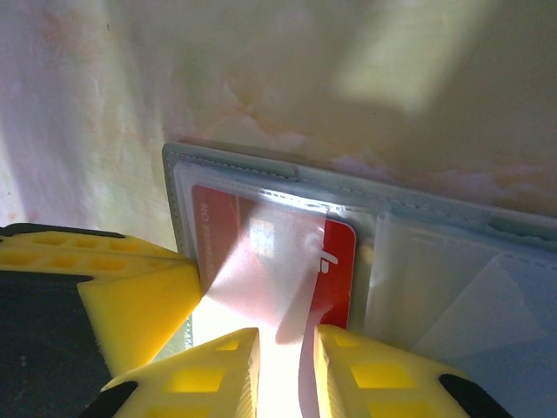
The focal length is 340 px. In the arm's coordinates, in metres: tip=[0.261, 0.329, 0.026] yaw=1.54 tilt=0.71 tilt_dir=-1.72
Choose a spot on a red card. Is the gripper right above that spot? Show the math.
Red card: at (261, 253)
Going straight down, the gripper lands at: (301, 330)
Error right in the image ≈ -0.013 m
Error up in the image ≈ 0.022 m
Image right, in the arm's axes = (cos(yaw), sin(yaw)) = (cos(1.54), sin(1.54)) = (0.031, 1.000)
Image up, in the arm's axes = (-sin(yaw), cos(yaw)) = (-1.000, 0.031)
Move = error right × image right + error up × image up = -0.013 × (0.031, 1.000) + 0.022 × (-1.000, 0.031) = (-0.022, -0.012) m
Goal = tip + move = (0.261, 0.329) + (-0.022, -0.012) = (0.239, 0.317) m
Distance to move = √((-0.022)² + (-0.012)²) = 0.025 m
Lined up (within 0.02 m)? 0.025 ≥ 0.02, so no
